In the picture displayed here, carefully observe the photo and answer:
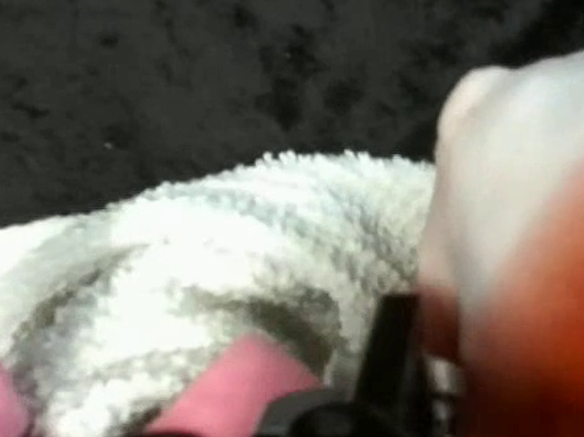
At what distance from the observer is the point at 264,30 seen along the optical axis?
0.648 feet

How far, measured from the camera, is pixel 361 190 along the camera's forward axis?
195 millimetres

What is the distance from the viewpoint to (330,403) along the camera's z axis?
0.122m

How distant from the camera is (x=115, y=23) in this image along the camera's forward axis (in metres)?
0.203

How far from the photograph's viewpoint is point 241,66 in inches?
7.92

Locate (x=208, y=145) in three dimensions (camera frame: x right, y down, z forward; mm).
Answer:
(-16, -15, 208)

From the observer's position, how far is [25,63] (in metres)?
0.209

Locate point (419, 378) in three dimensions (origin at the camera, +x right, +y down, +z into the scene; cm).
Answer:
(1.9, 2.4, 14.2)

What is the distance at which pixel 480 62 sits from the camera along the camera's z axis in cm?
19.2

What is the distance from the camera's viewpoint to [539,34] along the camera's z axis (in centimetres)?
18.8

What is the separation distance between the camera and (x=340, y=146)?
0.203 meters

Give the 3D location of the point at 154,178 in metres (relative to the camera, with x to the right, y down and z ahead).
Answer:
(-0.028, -0.009, 0.213)
